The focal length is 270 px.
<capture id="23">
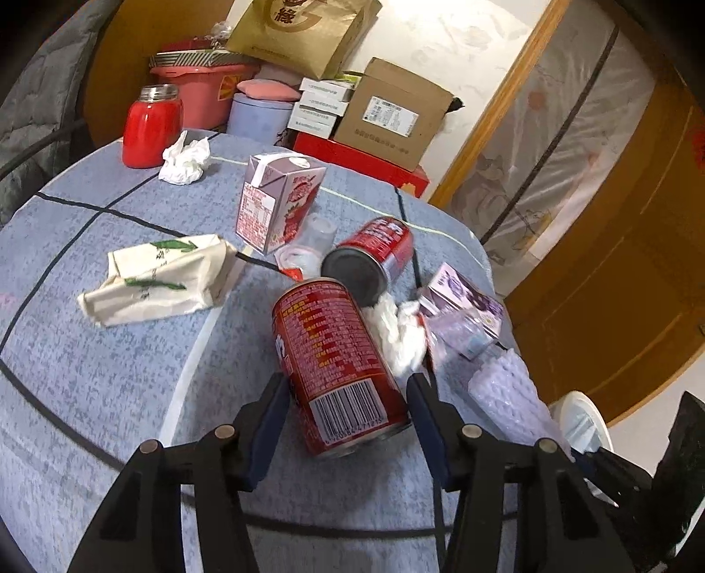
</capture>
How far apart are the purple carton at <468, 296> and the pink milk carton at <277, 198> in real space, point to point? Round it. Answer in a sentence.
The vector from the purple carton at <468, 296> to the pink milk carton at <277, 198> has a length of 0.17 m.
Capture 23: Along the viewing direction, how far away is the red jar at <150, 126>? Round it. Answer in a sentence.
Relative to the camera, the red jar at <150, 126> sits at a depth of 0.19 m.
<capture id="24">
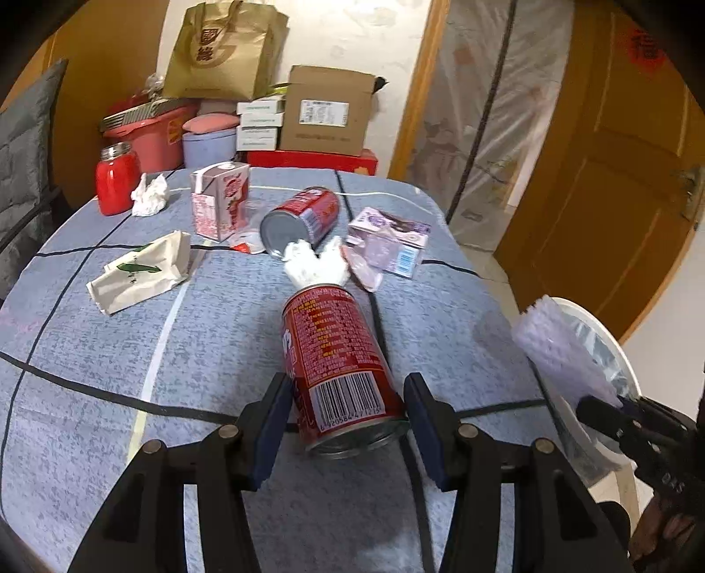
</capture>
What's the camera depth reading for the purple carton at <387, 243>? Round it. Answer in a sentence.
In camera coordinates, the purple carton at <387, 243> has a depth of 0.23 m.
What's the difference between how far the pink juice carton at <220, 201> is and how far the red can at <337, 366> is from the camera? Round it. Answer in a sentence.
The depth of the pink juice carton at <220, 201> minus the depth of the red can at <337, 366> comes out to 0.11 m.
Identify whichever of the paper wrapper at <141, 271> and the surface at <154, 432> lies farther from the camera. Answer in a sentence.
Ranking the paper wrapper at <141, 271> and the surface at <154, 432> by depth, the farther comes out as the paper wrapper at <141, 271>.
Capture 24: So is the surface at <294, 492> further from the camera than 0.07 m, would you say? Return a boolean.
True
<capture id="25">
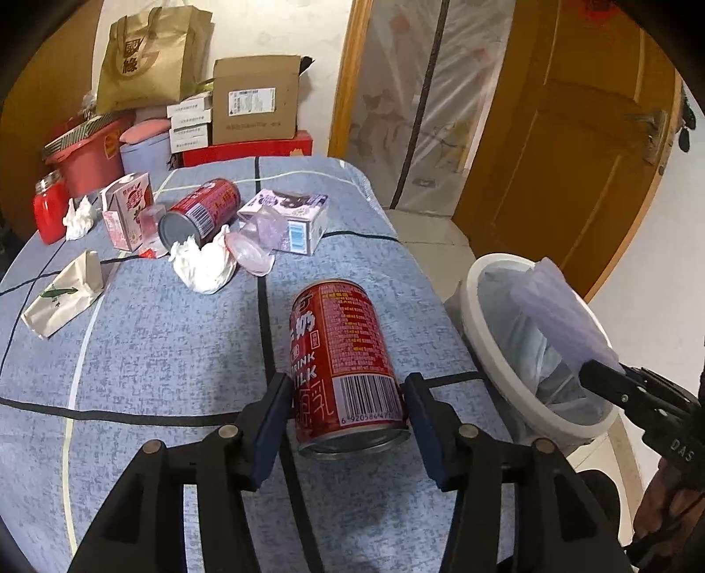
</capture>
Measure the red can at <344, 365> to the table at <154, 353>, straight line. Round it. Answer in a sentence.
The actual distance between the red can at <344, 365> and the table at <154, 353> is close to 0.14 m.
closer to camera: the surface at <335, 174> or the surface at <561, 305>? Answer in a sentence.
Out of the surface at <335, 174> and the surface at <561, 305>, closest to the camera is the surface at <561, 305>.
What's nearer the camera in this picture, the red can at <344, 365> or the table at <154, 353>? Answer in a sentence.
The nearer to the camera, of the red can at <344, 365> and the table at <154, 353>, is the red can.
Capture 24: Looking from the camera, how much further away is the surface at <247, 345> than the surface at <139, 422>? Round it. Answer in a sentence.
From the viewpoint, the surface at <247, 345> is farther than the surface at <139, 422> by approximately 0.06 m.
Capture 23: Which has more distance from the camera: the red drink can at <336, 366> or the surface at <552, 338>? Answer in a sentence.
Between the surface at <552, 338> and the red drink can at <336, 366>, the one lying at greater depth is the surface at <552, 338>.
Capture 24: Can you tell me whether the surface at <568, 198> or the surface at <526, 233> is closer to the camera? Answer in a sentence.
In the comparison between the surface at <568, 198> and the surface at <526, 233>, the closer to the camera is the surface at <568, 198>.
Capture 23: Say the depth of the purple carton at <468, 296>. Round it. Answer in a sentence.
The z-distance from the camera to the purple carton at <468, 296> is 0.21 m.
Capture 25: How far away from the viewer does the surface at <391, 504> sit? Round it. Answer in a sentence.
The depth of the surface at <391, 504> is 0.11 m.
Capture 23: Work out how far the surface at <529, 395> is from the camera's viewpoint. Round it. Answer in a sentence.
The surface at <529, 395> lies at roughly 0.15 m from the camera.
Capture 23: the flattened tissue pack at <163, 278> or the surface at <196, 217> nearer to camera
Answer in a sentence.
Measured from the camera, the closer of the flattened tissue pack at <163, 278> and the surface at <196, 217> is the flattened tissue pack at <163, 278>.
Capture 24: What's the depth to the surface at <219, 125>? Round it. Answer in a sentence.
From where the picture was taken, the surface at <219, 125> is about 0.60 m away.
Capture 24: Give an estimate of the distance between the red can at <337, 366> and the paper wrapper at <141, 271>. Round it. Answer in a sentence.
The straight-line distance between the red can at <337, 366> and the paper wrapper at <141, 271> is 0.17 m.
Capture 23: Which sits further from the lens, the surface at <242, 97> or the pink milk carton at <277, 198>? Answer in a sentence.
Seen from the camera, of the pink milk carton at <277, 198> and the surface at <242, 97> the further one is the surface at <242, 97>.
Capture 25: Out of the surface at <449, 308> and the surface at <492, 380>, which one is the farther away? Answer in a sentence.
Of the pair the surface at <449, 308> and the surface at <492, 380>, the one farther out is the surface at <449, 308>.
